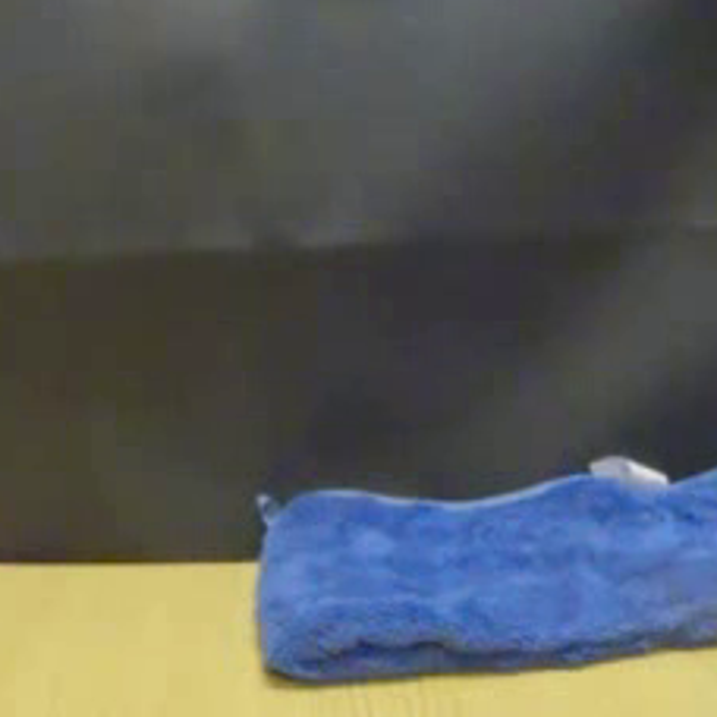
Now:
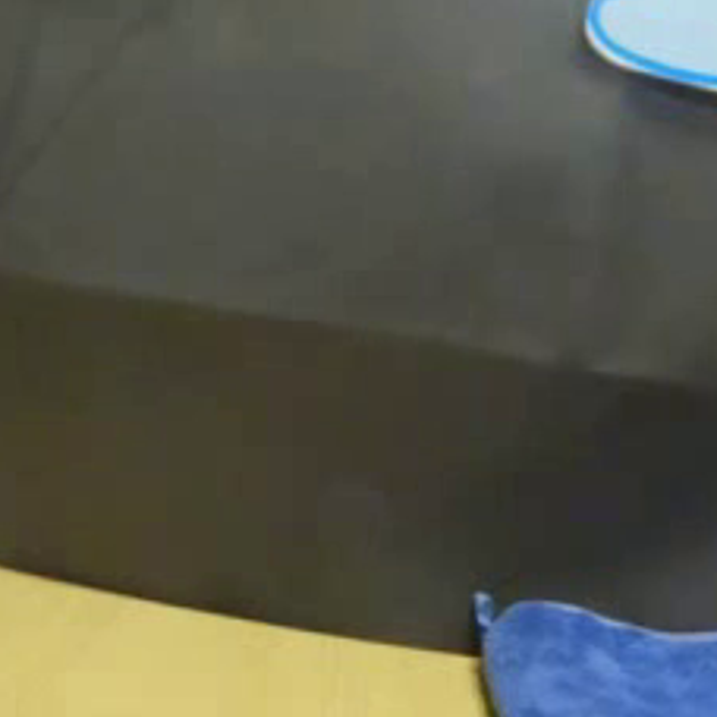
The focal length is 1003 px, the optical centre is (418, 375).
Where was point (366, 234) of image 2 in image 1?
[47, 168]
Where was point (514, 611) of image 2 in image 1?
[290, 506]
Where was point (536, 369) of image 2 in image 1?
[247, 262]
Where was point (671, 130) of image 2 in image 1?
out of view
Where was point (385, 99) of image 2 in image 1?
[37, 37]
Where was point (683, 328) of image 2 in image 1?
[392, 189]
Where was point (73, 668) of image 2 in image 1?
out of view
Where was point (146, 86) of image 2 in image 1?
out of view
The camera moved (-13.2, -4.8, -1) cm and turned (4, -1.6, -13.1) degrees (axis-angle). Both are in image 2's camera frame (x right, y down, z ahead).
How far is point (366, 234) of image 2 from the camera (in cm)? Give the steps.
Match in image 1: (47, 168)
Lens distortion: too large to triangulate
Estimated depth ≈ 54.1 cm
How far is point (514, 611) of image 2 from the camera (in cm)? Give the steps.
Match in image 1: (290, 506)
Lens distortion: too large to triangulate
Estimated depth ≈ 56.7 cm
